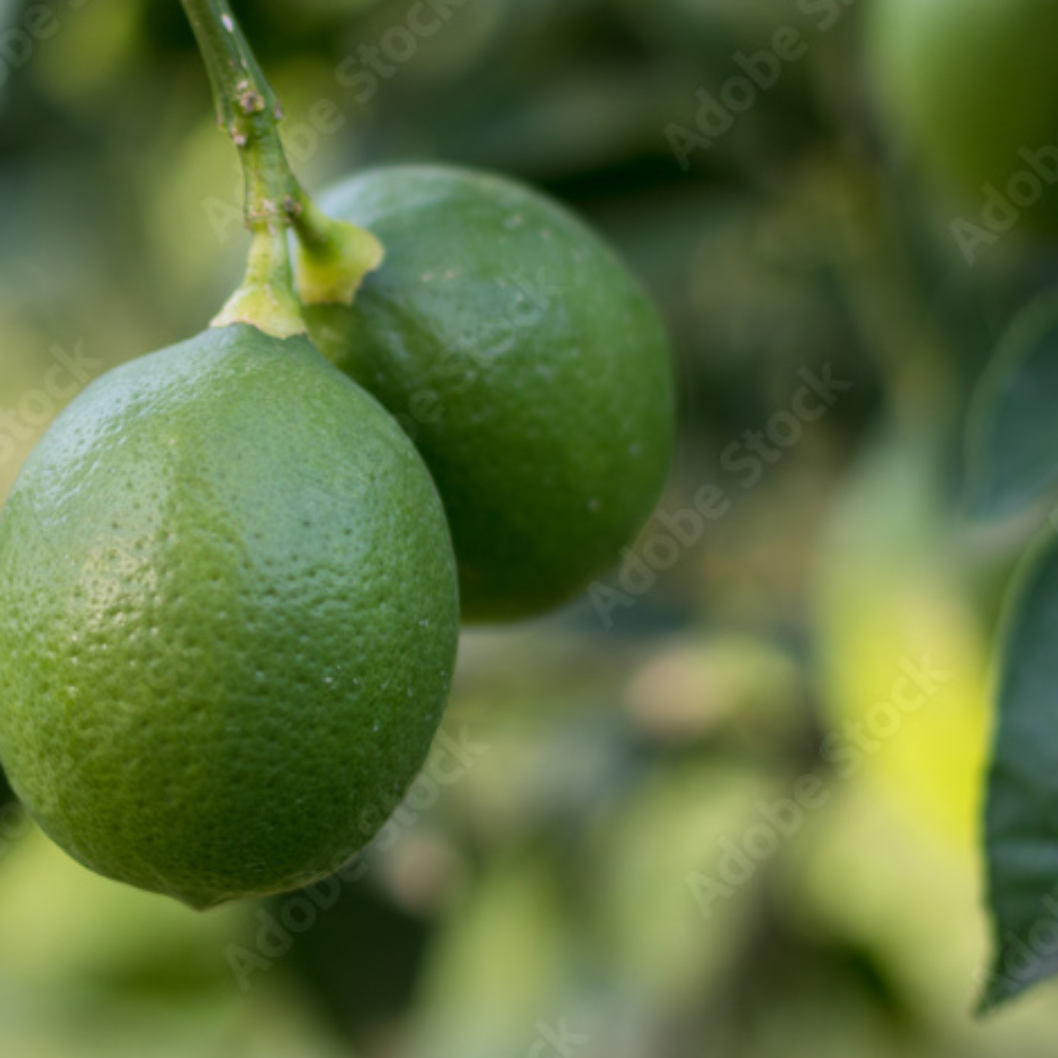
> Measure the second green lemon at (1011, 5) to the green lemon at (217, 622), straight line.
183 millimetres
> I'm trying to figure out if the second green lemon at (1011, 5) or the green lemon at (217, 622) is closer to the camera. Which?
The green lemon
